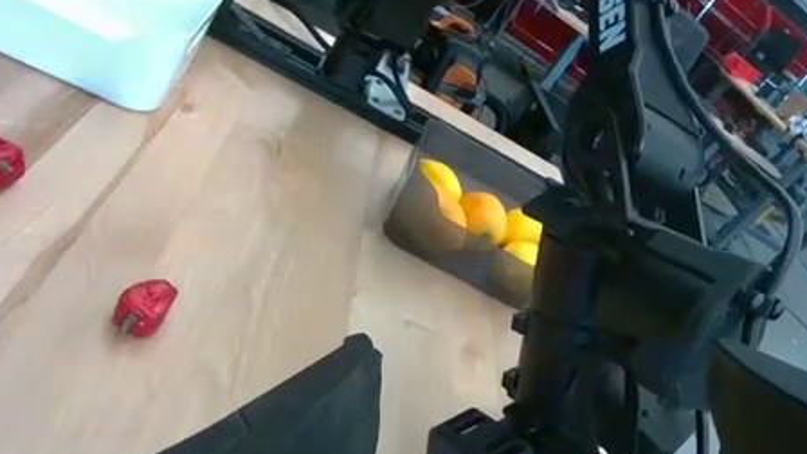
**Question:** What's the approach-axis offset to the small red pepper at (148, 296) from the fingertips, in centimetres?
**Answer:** 22 centimetres.

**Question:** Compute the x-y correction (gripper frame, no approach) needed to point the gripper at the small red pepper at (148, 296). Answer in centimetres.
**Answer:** Left 21 centimetres; down 8 centimetres.

